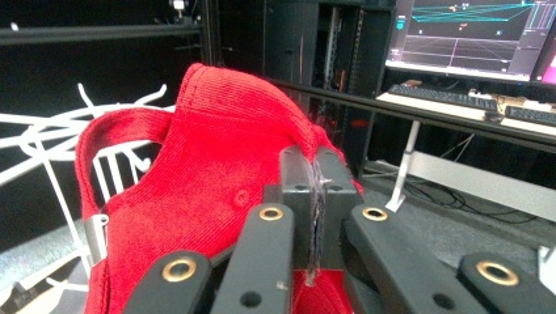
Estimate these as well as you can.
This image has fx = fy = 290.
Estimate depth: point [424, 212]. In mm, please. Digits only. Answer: 1746
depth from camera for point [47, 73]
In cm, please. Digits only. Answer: 101.7
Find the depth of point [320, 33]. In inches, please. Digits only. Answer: 77.0
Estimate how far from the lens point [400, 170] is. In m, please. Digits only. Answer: 1.640
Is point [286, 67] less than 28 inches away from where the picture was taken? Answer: no
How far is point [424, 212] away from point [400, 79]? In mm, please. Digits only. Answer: 830
